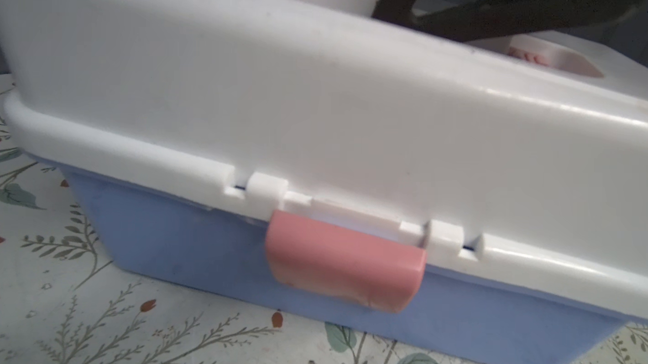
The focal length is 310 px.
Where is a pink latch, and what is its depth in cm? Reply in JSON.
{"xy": [342, 262], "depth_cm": 9.8}
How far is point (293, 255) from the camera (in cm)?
9.9
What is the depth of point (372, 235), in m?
0.103
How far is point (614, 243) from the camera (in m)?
0.101
